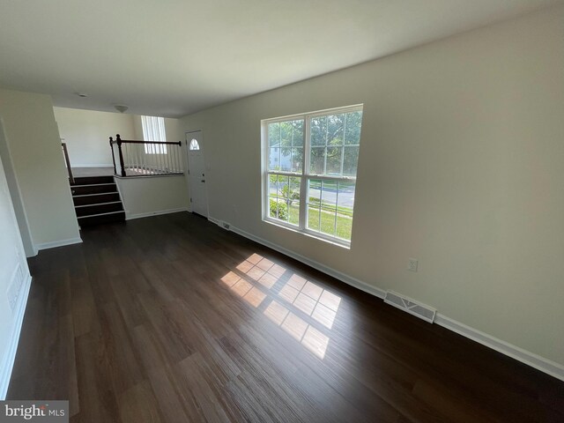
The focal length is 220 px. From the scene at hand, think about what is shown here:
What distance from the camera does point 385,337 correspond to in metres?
1.81

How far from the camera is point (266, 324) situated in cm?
195

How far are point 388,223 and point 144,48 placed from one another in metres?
2.56

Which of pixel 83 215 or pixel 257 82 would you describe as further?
pixel 83 215

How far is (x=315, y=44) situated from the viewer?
1726 millimetres

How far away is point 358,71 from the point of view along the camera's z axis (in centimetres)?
214

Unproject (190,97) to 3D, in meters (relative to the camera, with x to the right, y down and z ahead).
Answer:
(-1.36, -1.70, 3.34)

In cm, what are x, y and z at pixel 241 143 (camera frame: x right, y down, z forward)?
(-67, -111, 364)

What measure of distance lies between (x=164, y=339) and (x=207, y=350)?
384mm

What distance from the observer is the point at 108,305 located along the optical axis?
2.17 metres

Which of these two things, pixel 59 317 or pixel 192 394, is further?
pixel 59 317

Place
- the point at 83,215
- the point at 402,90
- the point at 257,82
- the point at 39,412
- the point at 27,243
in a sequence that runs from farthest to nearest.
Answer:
the point at 83,215, the point at 27,243, the point at 257,82, the point at 402,90, the point at 39,412

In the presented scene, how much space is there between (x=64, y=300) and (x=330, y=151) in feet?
10.4

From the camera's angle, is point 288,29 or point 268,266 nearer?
point 288,29

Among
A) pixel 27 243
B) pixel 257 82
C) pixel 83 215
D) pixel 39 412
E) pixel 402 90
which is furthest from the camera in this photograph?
pixel 83 215

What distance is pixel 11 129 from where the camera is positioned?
9.93ft

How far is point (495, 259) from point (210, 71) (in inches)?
118

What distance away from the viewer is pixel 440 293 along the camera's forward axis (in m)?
1.92

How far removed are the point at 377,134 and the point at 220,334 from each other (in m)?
2.23

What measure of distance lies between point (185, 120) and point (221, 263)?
3.75 m

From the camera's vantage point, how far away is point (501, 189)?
1548mm

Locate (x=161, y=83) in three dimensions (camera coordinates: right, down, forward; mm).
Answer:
(-1433, -1528, 2672)

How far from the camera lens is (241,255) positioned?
3.32 metres
